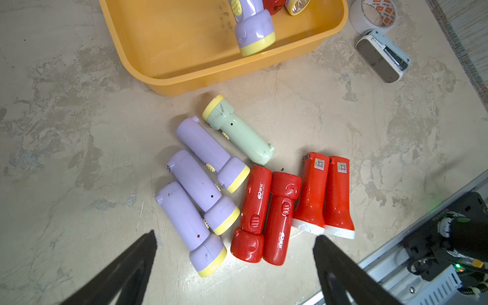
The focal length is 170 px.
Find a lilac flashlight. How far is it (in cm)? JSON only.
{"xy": [232, 170], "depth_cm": 23.7}
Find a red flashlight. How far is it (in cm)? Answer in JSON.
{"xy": [285, 182], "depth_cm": 24.6}
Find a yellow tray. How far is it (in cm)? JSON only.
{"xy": [175, 41], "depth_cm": 29.3}
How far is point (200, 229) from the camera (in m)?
0.224
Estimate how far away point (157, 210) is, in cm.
25.2
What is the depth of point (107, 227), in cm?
24.0
